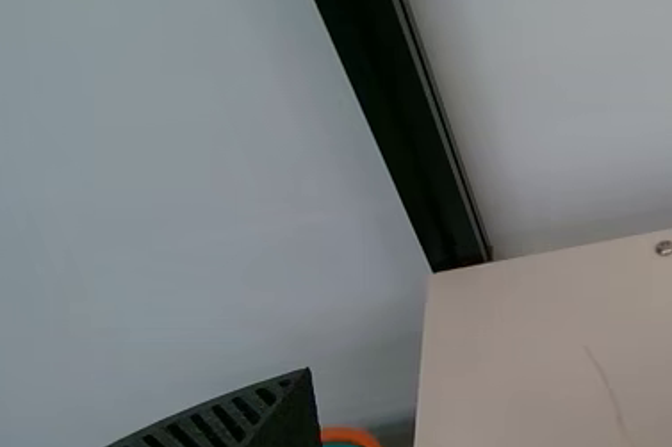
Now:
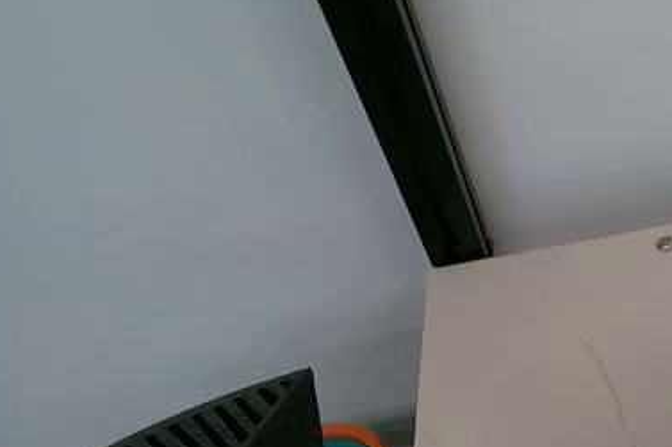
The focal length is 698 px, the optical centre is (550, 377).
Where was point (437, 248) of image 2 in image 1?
[437, 252]
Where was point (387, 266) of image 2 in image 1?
[387, 270]
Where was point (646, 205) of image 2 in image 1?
[644, 210]
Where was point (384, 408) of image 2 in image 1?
[384, 413]
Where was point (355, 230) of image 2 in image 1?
[355, 235]
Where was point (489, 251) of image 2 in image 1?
[488, 256]
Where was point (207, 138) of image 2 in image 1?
[208, 143]
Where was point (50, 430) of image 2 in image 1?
[50, 434]
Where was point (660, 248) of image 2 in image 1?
[659, 252]
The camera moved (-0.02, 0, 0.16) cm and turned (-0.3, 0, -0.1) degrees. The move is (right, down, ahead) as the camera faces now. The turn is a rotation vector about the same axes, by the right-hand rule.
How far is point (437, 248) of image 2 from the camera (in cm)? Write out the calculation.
Match in image 1: (437, 252)
Lens distortion: small
Without the rotation = (437, 252) rotated by (0.3, 0, 0.1) degrees = (437, 248)
Disparity in x = 437 − 437 = 0 px, too small to triangulate
Depth by eye ≈ 49.8 cm
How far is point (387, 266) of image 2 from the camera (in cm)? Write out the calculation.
Match in image 1: (387, 270)
Lens distortion: small
Without the rotation = (387, 270) rotated by (0.3, 0, 0.1) degrees = (387, 266)
Disparity in x = 387 − 387 = 0 px, too small to triangulate
Depth by eye ≈ 56.1 cm
